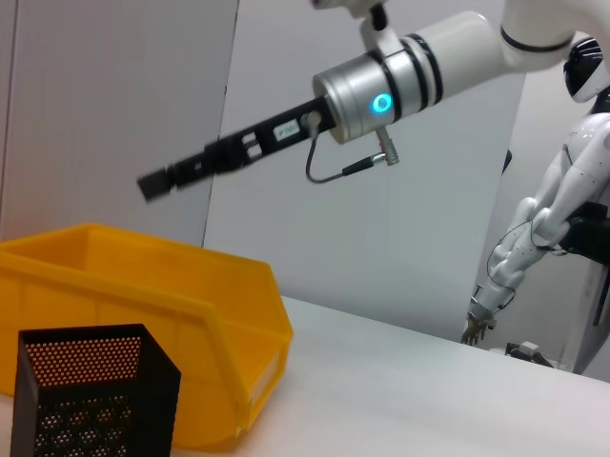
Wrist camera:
Which is more close to camera, point [607, 292] or point [462, 143]?
Point [462, 143]
Which is more close to camera, point [442, 250] or point [119, 288]?
Point [119, 288]
Which is more close to camera, point [525, 326] or point [60, 44]?
Point [60, 44]
the camera and point [268, 48] less than 50 in apart?
Yes
